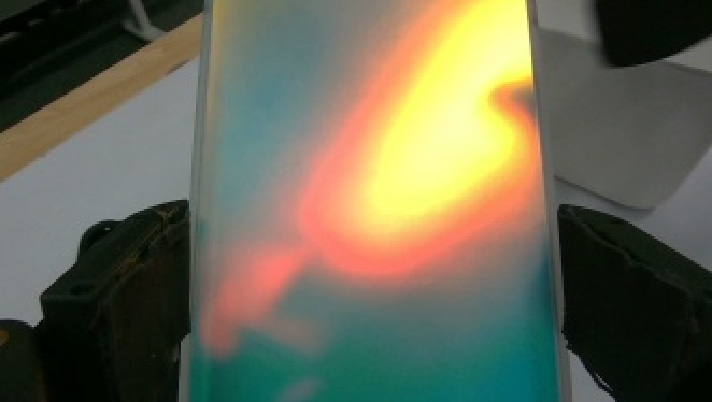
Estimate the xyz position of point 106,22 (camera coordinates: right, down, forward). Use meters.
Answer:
(-0.999, -0.715, 1.823)

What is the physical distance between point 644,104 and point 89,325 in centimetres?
24.4

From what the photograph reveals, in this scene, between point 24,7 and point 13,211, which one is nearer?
point 13,211

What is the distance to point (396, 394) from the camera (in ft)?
0.271

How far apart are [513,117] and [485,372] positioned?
0.162 ft

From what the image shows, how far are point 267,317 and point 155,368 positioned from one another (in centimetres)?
2.0

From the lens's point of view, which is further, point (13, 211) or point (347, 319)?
point (13, 211)

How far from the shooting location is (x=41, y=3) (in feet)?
4.670

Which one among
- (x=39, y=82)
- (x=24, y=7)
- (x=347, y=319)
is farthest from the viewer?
(x=39, y=82)

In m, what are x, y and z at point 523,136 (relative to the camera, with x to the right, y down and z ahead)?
(0.033, -0.013, 0.094)

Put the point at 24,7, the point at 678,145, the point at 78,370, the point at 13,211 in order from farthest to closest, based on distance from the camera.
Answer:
the point at 24,7
the point at 13,211
the point at 678,145
the point at 78,370

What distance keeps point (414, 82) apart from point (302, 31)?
0.025m

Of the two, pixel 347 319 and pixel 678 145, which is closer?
pixel 347 319

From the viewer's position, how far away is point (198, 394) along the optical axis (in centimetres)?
7.9

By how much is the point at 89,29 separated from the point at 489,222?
2.144 m

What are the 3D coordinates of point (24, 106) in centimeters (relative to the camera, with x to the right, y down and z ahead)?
(-110.3, -31.6, 149.1)

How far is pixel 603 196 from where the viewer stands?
28.1 cm

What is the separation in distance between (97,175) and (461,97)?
0.305m

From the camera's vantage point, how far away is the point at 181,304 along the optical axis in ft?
0.265

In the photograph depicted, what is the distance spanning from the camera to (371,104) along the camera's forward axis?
9.4cm

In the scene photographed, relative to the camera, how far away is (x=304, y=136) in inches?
3.60

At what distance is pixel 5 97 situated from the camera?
1526mm

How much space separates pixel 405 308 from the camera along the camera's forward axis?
3.34 inches
